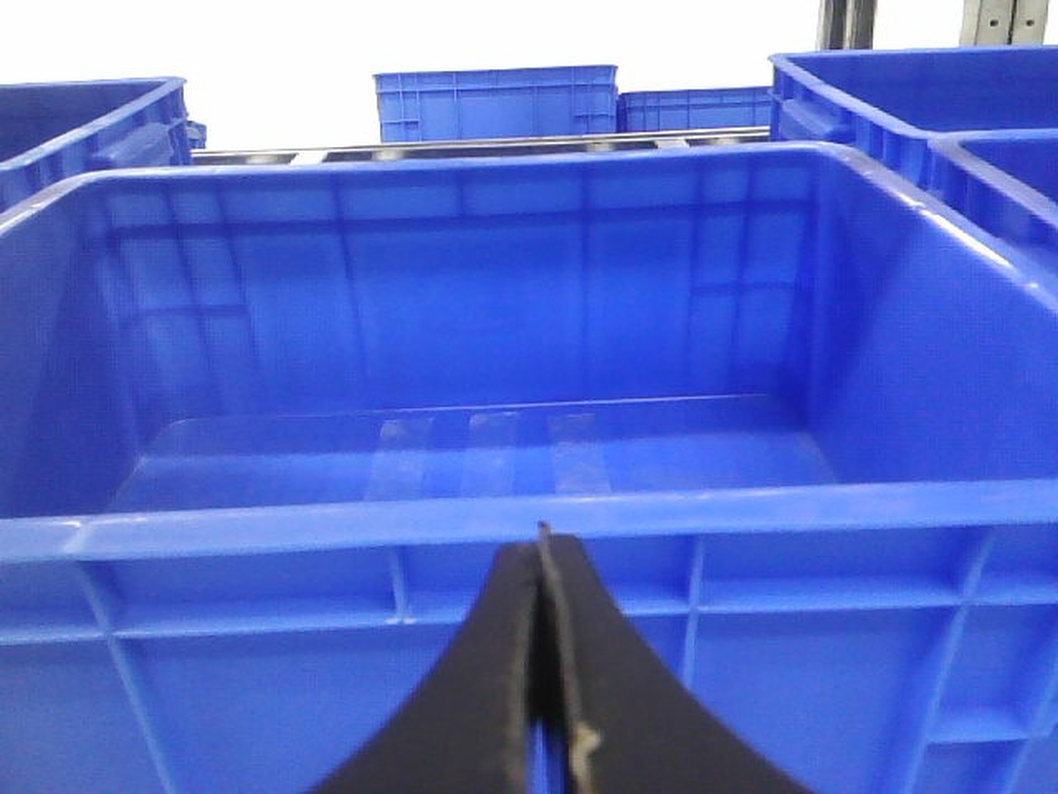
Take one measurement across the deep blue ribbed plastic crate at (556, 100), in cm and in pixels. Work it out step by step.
Real size: about 35.4 cm
Edge pixels: (378, 108), (616, 99)
Apparent size = sqrt((616 - 378)^2 + (108 - 99)^2) = 238 px
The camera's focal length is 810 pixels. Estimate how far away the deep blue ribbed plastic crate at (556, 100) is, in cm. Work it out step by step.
Distance = focal length * real size / apparent size = 810 * 35.4 / 238 = 120.5 cm
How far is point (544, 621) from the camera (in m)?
0.093
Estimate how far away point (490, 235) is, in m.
0.445
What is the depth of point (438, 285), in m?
0.460
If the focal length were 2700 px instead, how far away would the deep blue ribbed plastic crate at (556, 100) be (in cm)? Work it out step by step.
Distance = focal length * real size / apparent size = 2700 * 35.4 / 238 = 401.6 cm
